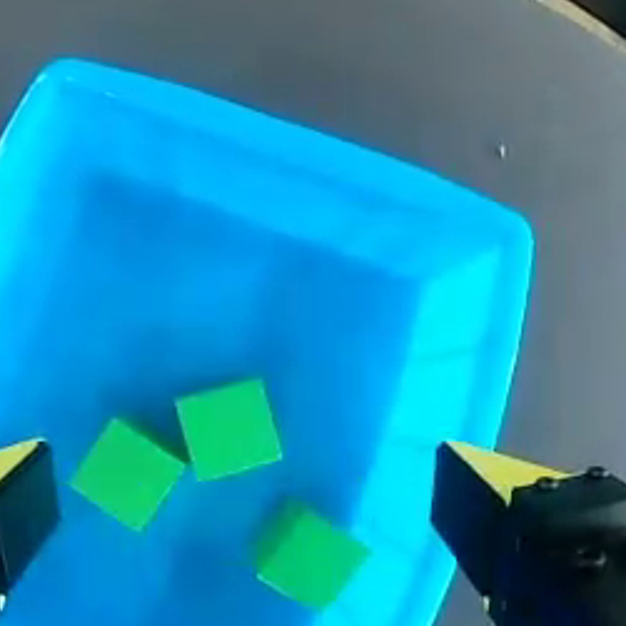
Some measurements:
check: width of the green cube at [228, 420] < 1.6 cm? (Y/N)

N.

